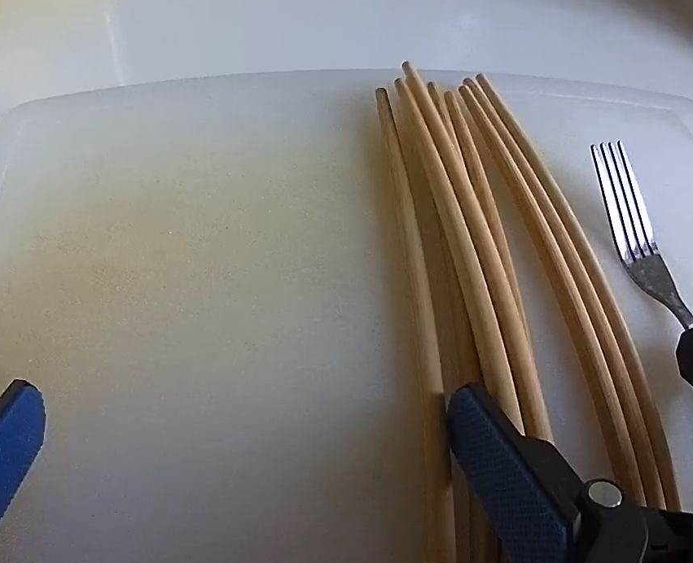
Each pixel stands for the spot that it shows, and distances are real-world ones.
pixel (424, 527)–pixel (351, 64) distance = 0.18 meters.
pixel (351, 64) vs pixel (424, 527) farther = Pixel (351, 64).
pixel (251, 459) depth = 0.11 meters.
d(pixel (116, 430), pixel (426, 56)) = 0.20 meters.
less depth (pixel (426, 56) vs pixel (116, 430)) = Pixel (116, 430).
pixel (282, 483) camera range = 0.11 meters.
pixel (600, 451) camera distance = 0.12 meters.
range pixel (600, 451) to pixel (282, 483) = 0.09 meters.
